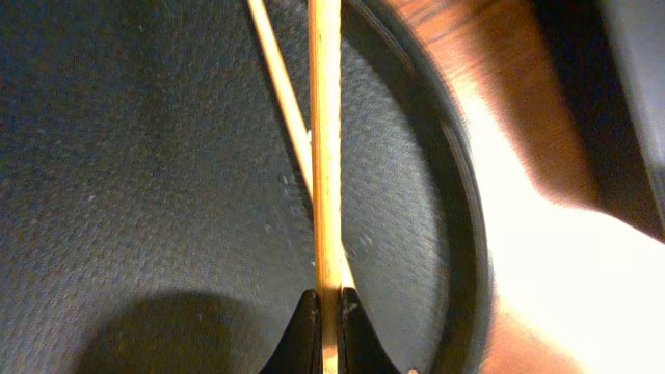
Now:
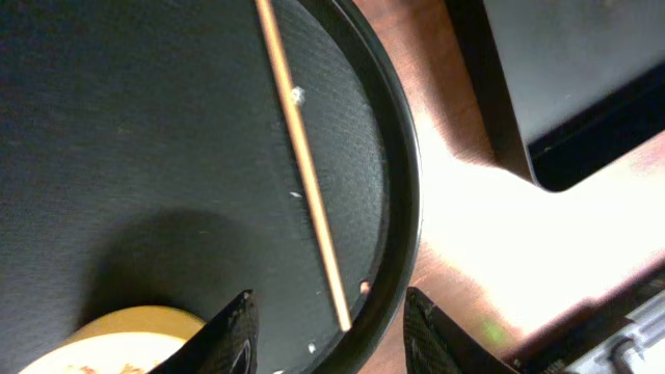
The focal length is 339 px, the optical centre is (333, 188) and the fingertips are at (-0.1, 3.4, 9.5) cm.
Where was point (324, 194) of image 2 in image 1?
[357, 263]
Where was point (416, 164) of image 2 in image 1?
[482, 229]
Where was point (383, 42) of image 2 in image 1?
[436, 52]
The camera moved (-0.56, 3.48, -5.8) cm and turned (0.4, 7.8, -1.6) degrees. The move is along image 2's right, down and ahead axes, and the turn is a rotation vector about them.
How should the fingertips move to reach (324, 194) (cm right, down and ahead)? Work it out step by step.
Same point in image 1: (357, 263)
Lens distortion: small
Corrected for the turn = (357, 263) rotated by (-0.4, -7.8, 1.6) degrees = (309, 265)
Shift in y = 265 - 194 = 71 px
Pixels from centre = 265 - 188 = 77 px
Depth = (focal length * move down - pixels from centre * move ahead) / shift = (339 * 3.48 - 77 * (-5.8)) / 71 = (1179.72 - (-446.6)) / 71 = 1626.32 / 71 = 22.9 cm
Right of the camera = (x - centre x) * depth / focal length = (324 - 333) * 22.9 / 339 = -0.6 cm
Down from the camera = (y - centre y) * depth / focal length = (194 - 188) * 22.9 / 339 = 0.4 cm
From the fingertips = (right, down, depth) - fingertips = (-0.6, 0.4, 22.9) - (-0.1, 3.4, 9.5) = (-0.5, -3.0, 13.4) cm
Between the fingers? no
